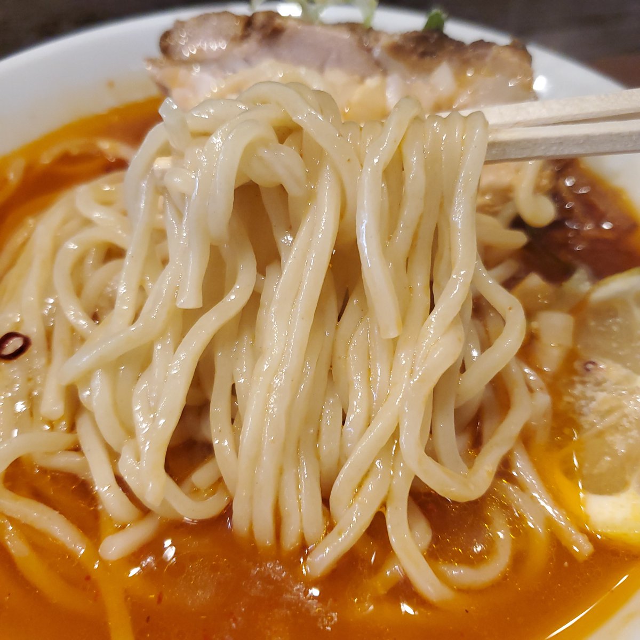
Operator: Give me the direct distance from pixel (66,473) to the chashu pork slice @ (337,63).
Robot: 123 millimetres.
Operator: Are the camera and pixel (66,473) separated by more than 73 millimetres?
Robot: Yes.
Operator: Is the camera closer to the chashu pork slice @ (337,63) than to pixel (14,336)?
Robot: No.
